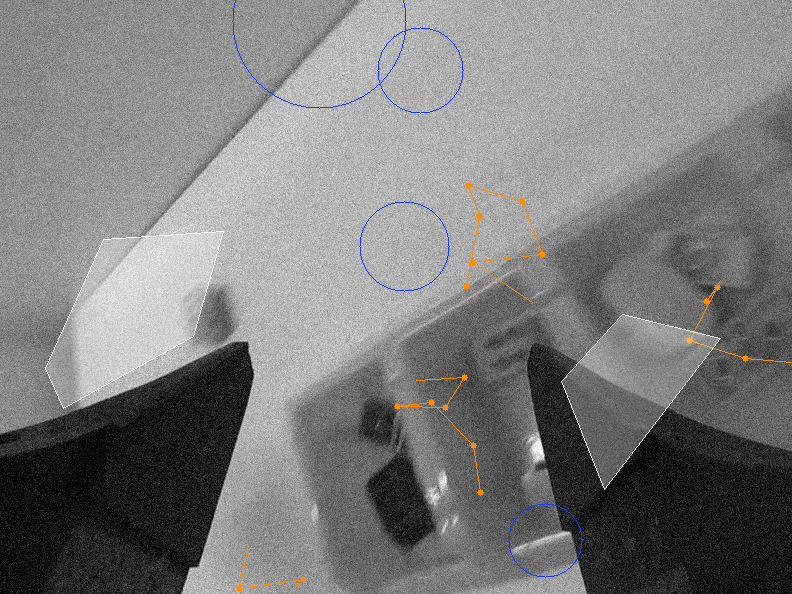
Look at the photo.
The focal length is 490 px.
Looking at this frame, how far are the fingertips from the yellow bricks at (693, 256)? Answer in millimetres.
234

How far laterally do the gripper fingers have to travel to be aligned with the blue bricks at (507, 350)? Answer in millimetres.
right 75

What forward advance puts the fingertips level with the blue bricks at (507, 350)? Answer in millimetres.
105

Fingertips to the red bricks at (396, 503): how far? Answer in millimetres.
259

